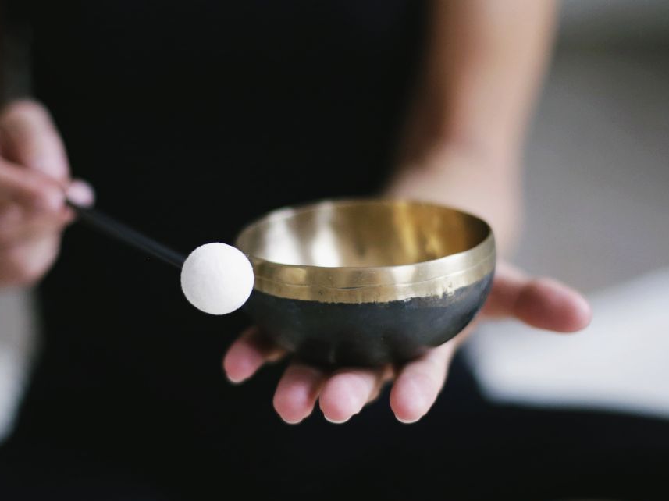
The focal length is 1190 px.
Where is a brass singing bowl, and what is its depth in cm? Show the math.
Location: (367, 278)
Opposite edges: (255, 284), (493, 267)
Apparent size = √((493 − 255)² + (284 − 267)²) = 239 px
Physical size ≈ 10.8 cm
Distance = focal length × physical size ÷ apparent size = 1190 × 10.8 ÷ 239 = 53.8 cm
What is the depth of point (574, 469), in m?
0.728
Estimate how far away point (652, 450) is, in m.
0.708
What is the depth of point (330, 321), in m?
0.524
